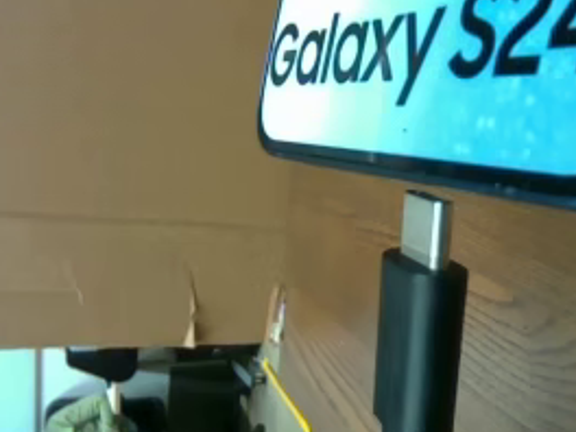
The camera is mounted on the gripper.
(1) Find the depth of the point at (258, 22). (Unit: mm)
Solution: About 844 mm
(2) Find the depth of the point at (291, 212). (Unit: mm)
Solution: About 892 mm
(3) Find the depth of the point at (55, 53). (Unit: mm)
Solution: About 786 mm
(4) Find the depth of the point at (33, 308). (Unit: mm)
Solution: About 826 mm
